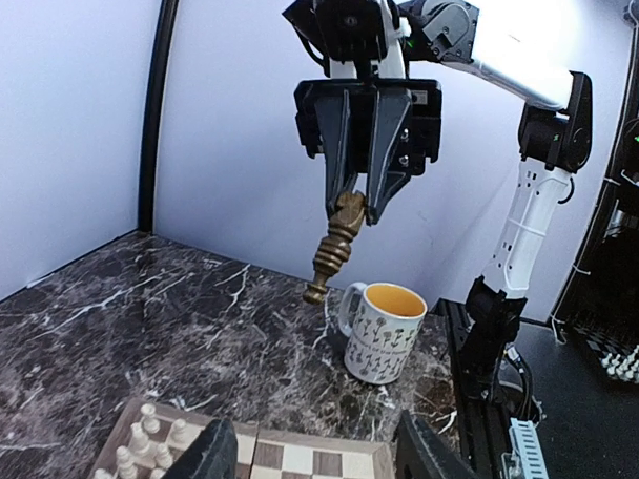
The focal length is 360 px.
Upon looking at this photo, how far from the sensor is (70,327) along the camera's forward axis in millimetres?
427

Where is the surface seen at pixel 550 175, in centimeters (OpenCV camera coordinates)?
(29.2, -8.1, 38.9)

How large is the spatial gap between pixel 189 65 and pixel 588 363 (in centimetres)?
106.9

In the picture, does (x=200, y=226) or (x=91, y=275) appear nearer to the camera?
(x=91, y=275)

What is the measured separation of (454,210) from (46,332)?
0.746 meters

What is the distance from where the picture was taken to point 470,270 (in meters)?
0.723

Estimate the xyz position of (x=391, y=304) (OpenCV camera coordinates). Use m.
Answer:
(0.102, 0.091, 0.500)

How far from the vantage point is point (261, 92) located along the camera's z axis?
698mm

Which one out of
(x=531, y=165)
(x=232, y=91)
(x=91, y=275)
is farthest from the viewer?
(x=232, y=91)

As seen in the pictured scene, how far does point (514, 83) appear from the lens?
32.5 cm

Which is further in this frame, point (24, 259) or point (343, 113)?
point (24, 259)

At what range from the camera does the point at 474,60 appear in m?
0.294

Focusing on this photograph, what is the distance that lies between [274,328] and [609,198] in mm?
711

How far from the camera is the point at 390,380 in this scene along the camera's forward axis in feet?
1.533

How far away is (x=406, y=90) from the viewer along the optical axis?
0.213 meters

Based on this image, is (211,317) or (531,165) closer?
(531,165)

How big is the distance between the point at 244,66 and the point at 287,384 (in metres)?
0.614

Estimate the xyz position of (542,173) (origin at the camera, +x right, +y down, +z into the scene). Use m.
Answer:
(0.287, -0.084, 0.398)

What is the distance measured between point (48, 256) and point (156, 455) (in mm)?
482

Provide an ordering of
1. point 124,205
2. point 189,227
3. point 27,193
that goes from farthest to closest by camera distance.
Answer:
point 189,227 → point 124,205 → point 27,193

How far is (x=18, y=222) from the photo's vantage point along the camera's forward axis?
1.511 feet

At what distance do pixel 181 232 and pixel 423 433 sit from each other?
0.853 m

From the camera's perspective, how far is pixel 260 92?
698 mm
